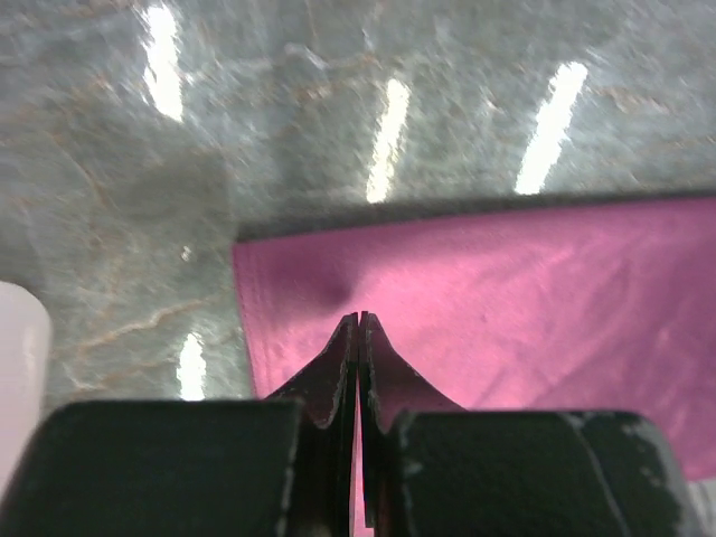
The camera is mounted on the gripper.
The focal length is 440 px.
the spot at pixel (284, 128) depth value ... 13.8 cm
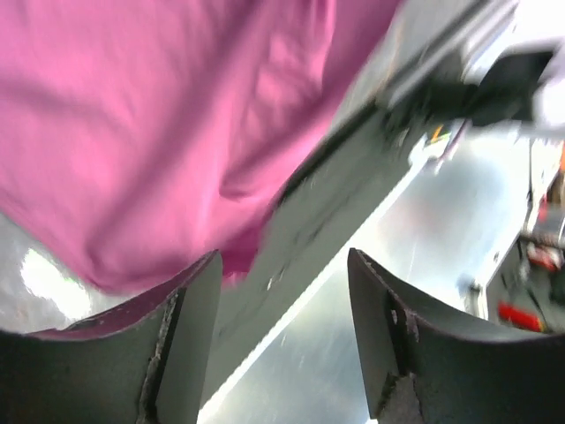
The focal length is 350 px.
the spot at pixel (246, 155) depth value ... 32.4 cm
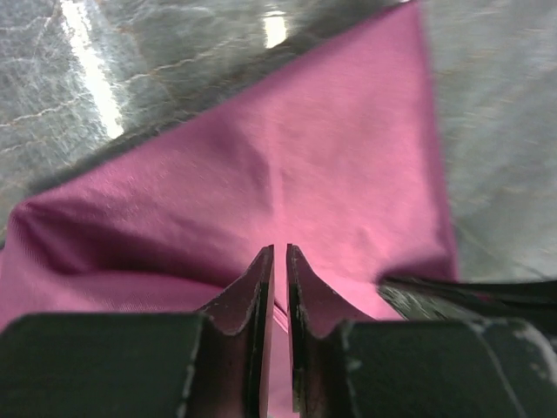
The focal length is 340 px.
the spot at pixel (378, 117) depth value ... 15.1 cm
